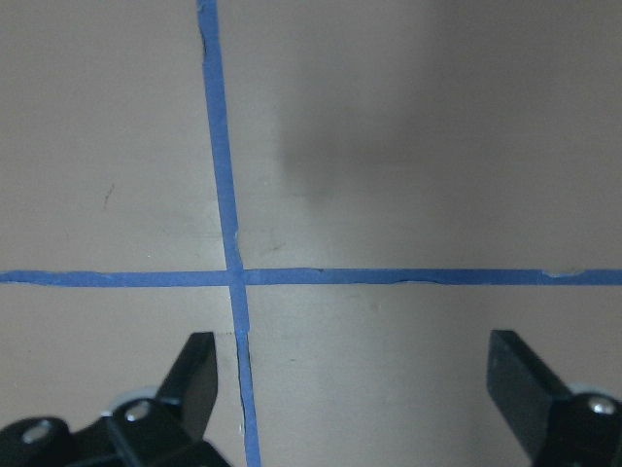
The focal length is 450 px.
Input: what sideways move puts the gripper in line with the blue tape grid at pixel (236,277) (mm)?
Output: Left: 63 mm.
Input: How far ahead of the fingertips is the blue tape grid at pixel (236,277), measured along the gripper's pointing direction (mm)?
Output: About 112 mm.
